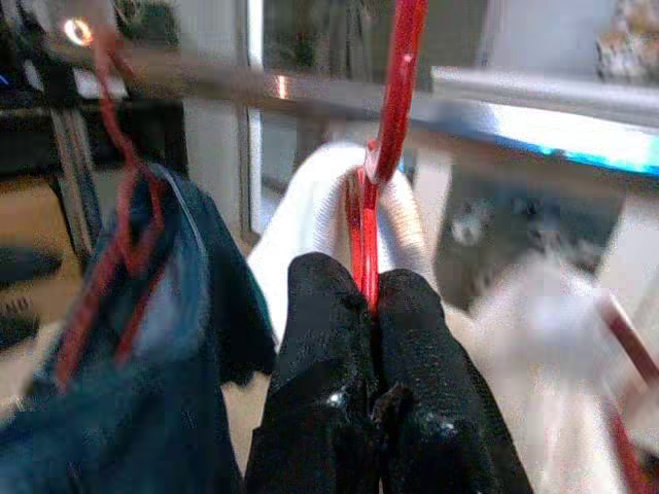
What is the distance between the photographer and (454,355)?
0.213 ft

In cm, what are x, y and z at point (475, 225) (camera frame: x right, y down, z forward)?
(30.4, -3.4, 87.7)

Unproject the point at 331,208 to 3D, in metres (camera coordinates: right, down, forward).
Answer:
(0.000, -0.010, 0.121)

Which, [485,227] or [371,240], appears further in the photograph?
[485,227]

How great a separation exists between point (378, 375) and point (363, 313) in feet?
0.038

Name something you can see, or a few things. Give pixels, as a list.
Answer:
- red hanger (383, 154)

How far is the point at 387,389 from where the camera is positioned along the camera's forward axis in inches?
2.46

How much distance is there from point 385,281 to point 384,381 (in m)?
0.026

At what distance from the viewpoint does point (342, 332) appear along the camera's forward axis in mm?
66

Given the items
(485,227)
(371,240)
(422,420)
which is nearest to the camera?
(422,420)

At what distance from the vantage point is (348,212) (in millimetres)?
127

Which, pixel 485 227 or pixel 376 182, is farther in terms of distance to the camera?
pixel 485 227

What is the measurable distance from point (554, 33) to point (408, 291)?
3.308ft

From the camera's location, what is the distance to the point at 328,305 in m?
0.073

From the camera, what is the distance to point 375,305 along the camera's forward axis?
0.262ft

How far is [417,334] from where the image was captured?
0.220 ft

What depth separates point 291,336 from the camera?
0.224 ft

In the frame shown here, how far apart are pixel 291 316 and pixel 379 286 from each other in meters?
0.022
